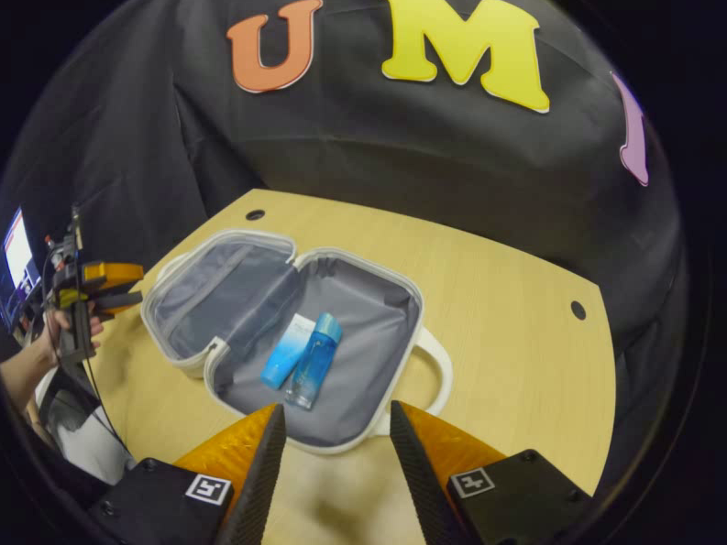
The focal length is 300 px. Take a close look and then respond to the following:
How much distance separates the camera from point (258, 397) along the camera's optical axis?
1.149 ft

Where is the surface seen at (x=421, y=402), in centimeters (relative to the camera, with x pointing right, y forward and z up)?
(8.2, 36.0, -19.1)

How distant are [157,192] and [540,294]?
0.981 m

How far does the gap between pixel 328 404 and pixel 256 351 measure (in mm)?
136

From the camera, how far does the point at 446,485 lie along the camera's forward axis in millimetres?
71

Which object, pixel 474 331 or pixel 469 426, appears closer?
pixel 469 426

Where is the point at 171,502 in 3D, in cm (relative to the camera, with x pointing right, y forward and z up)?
(-5.1, 4.5, -7.0)

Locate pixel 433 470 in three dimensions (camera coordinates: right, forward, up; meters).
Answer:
(0.027, 0.081, -0.075)

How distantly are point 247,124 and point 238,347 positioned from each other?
0.583 metres

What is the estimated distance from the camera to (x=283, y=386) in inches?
14.33

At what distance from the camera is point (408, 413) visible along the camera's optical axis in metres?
0.126

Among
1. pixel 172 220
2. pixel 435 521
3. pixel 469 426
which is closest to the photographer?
pixel 435 521

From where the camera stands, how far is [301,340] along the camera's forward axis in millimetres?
394

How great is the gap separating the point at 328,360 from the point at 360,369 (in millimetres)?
46

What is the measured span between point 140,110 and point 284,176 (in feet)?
1.505

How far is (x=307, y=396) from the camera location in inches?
13.38

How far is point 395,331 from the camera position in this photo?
426 mm

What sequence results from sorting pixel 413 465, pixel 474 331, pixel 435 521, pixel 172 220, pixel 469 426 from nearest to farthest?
pixel 435 521, pixel 413 465, pixel 469 426, pixel 474 331, pixel 172 220

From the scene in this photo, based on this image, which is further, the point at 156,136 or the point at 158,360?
the point at 156,136

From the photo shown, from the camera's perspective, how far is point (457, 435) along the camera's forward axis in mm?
102

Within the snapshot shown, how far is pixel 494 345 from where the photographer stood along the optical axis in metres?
0.433

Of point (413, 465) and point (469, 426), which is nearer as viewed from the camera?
point (413, 465)

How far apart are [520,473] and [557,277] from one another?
0.627 m
